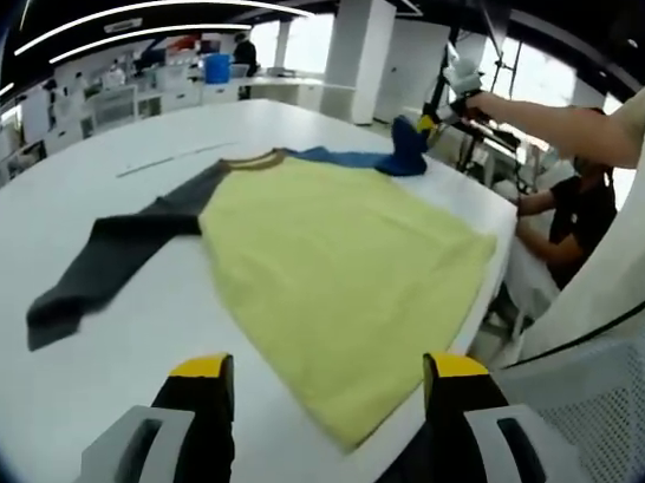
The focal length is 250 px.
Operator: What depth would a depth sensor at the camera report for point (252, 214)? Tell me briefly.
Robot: Close to 302 mm.
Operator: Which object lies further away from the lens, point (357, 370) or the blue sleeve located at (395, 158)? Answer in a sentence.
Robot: The blue sleeve located at (395, 158) is deeper.
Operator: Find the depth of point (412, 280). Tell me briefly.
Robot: 257 mm, roughly.
